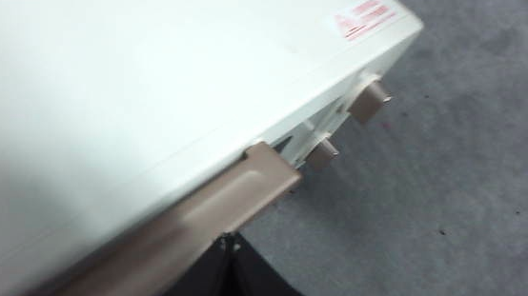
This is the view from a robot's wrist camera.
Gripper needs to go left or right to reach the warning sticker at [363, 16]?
right
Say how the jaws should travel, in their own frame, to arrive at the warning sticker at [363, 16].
right: 79 mm; up: 61 mm; forward: 168 mm
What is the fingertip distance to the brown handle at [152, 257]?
54 mm
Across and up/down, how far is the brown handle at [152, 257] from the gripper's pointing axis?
left: 31 mm; down: 23 mm
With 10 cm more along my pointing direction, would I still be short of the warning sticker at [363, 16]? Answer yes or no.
yes
